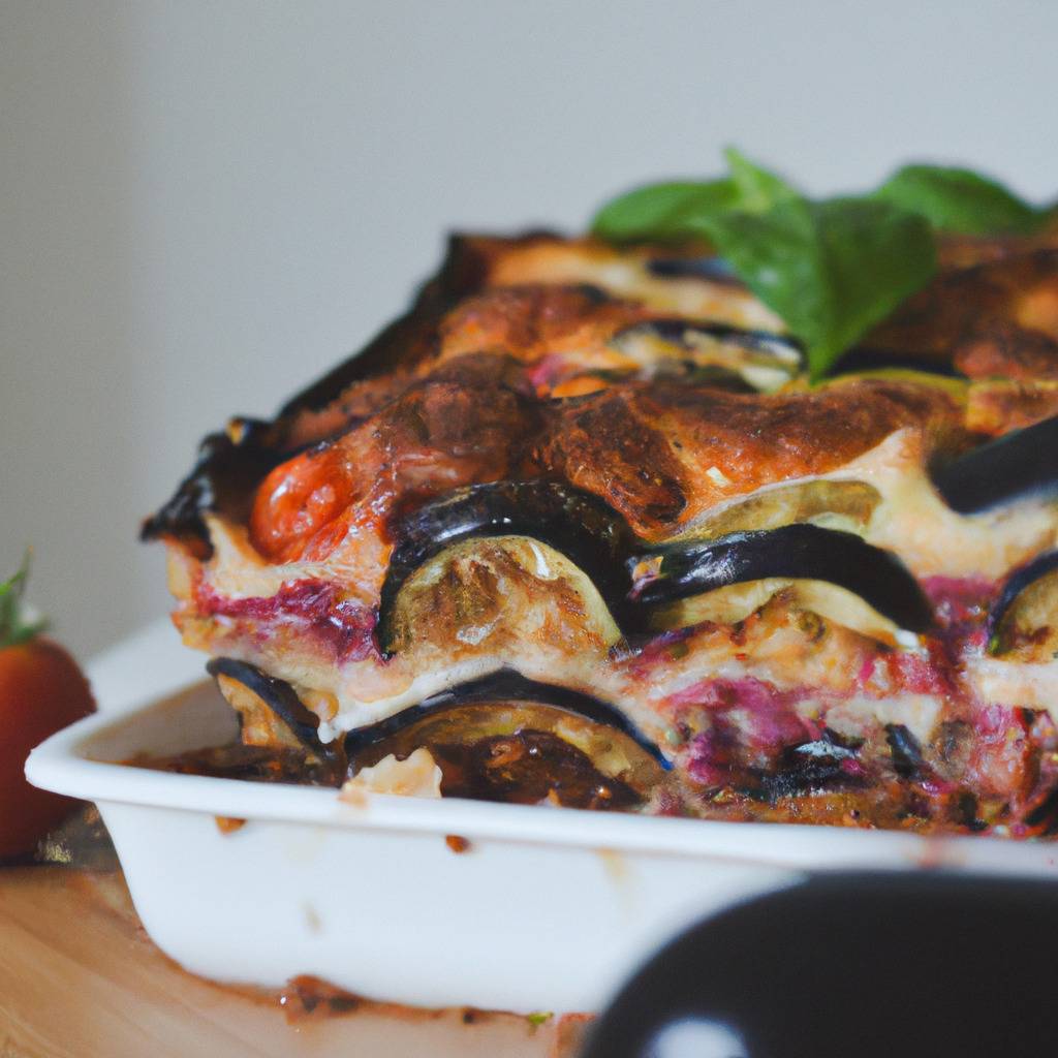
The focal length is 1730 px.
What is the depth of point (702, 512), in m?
0.360
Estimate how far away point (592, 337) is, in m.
0.435
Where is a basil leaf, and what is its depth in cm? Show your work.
Pixel: (827, 266)
Endpoints: (716, 249), (930, 276)
Apparent size = √((930 − 716)² + (276 − 249)²) = 216 px
Physical size ≈ 5.2 cm
Depth = focal length × physical size ÷ apparent size = 1730 × 5.2 ÷ 216 = 41.6 cm
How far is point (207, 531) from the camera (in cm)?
38.9
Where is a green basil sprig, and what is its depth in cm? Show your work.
Pixel: (820, 239)
Endpoints: (595, 232), (1036, 226)
Apparent size = √((1036 − 595)² + (232 − 226)²) = 441 px
Physical size ≈ 10.8 cm
Depth = focal length × physical size ÷ apparent size = 1730 × 10.8 ÷ 441 = 42.4 cm
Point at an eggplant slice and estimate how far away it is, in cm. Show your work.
Pixel: (520, 746)
Endpoints: (354, 730), (668, 765)
Apparent size = √((668 − 354)² + (765 − 730)²) = 316 px
Physical size ≈ 6.8 cm
Depth = focal length × physical size ÷ apparent size = 1730 × 6.8 ÷ 316 = 37.2 cm
